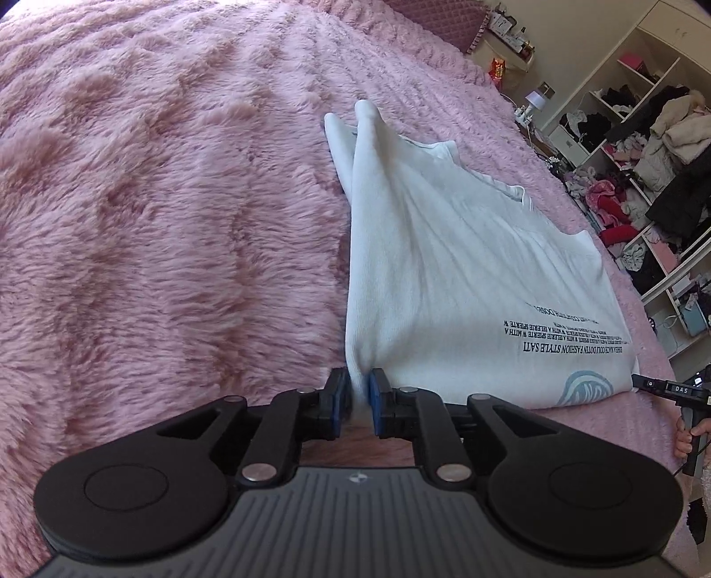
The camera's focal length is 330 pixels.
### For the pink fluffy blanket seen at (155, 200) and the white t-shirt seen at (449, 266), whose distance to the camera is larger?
white t-shirt

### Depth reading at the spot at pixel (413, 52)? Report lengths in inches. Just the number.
45.3

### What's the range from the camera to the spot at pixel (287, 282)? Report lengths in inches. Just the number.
6.3

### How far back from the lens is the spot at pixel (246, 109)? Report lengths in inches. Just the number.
8.6

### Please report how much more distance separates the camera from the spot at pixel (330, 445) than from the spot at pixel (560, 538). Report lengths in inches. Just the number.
3.5

